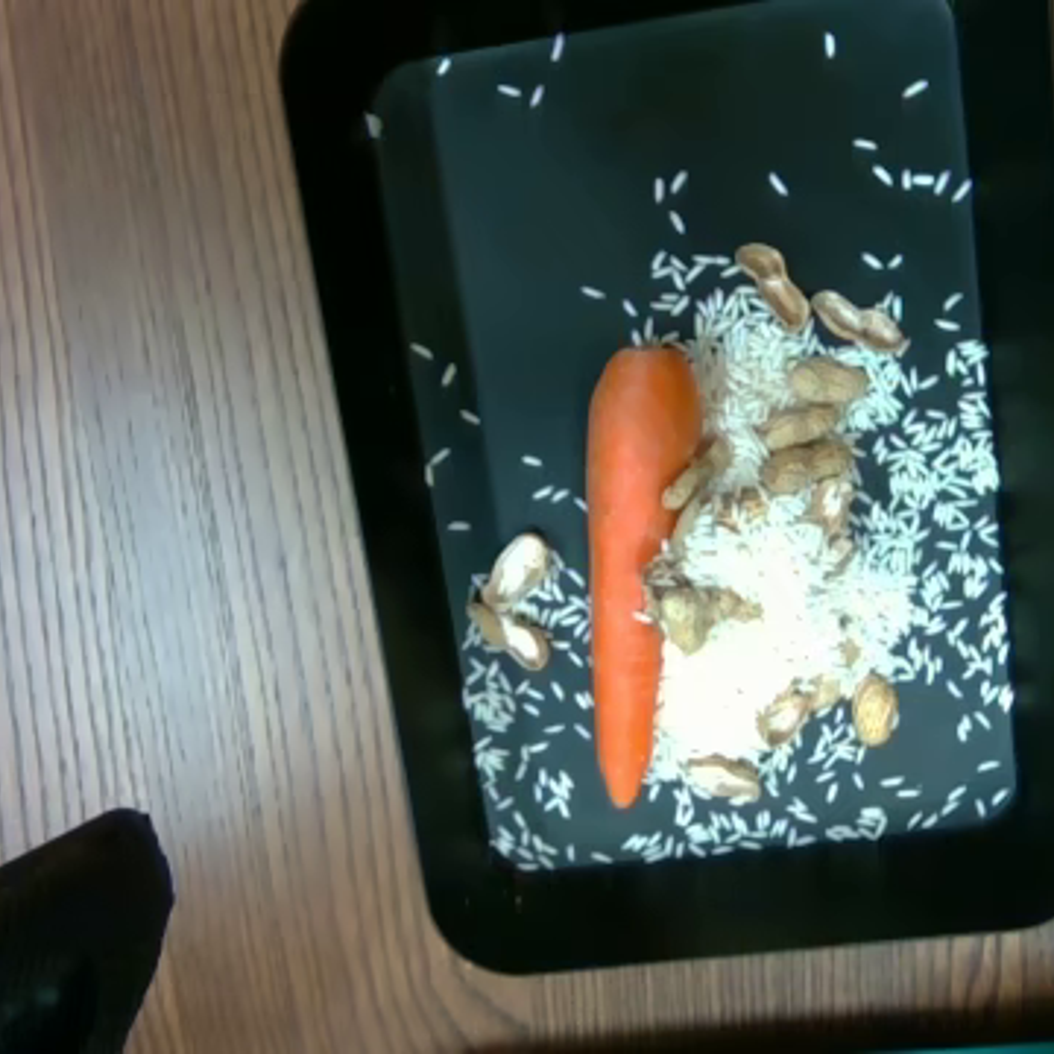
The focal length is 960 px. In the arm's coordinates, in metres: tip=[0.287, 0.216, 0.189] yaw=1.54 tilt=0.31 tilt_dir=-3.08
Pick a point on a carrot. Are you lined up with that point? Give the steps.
Carrot: at (628, 572)
Where the gripper would land: (635, 565)
Offset right in the picture ≈ -0.002 m
Offset up in the picture ≈ -0.002 m
Picture right, in the arm's axes = (cos(yaw), sin(yaw)) = (cos(1.54), sin(1.54)) = (0.031, 1.000)
Picture up, in the arm's axes = (-sin(yaw), cos(yaw)) = (-1.000, 0.031)
Move = offset right × picture right + offset up × picture up = -0.002 × (0.031, 1.000) + (-0.002) × (-1.000, 0.031) = (0.002, -0.002) m
Target = tip + move = (0.287, 0.216) + (0.002, -0.002) = (0.289, 0.214) m
Length of the move = √(0.002² + (-0.002)²) = 0.003 m
Lined up (within 0.02 m)? 0.003 < 0.02, so yes
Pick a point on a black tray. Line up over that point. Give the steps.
Black tray: at (382, 440)
Where the gripper would land: (635, 565)
Offset right in the picture ≈ -0.075 m
Offset up in the picture ≈ 0.032 m
Picture right, in the arm's axes = (cos(yaw), sin(yaw)) = (cos(1.54), sin(1.54)) = (0.031, 1.000)
Picture up, in the arm's axes = (-sin(yaw), cos(yaw)) = (-1.000, 0.031)
Move = offset right × picture right + offset up × picture up = -0.075 × (0.031, 1.000) + 0.032 × (-1.000, 0.031) = (-0.034, -0.074) m
Target = tip + move = (0.287, 0.216) + (-0.034, -0.074) = (0.253, 0.142) m
Length of the move = √((-0.034)² + (-0.074)²) = 0.081 m
Lined up before the move (within 0.02 m)? 0.081 ≥ 0.02, so no
